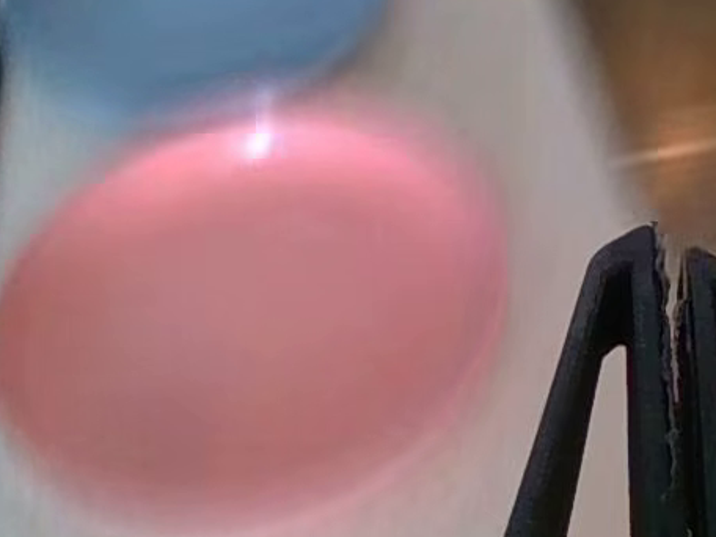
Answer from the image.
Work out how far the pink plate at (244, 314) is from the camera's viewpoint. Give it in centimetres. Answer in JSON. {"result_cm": 44.6}
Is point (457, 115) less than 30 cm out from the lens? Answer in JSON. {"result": false}
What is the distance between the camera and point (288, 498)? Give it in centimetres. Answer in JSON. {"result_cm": 37.0}
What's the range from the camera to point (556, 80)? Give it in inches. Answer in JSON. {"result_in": 19.9}
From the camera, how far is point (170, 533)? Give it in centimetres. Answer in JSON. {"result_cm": 38.4}
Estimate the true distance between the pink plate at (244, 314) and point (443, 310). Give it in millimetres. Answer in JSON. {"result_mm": 86}
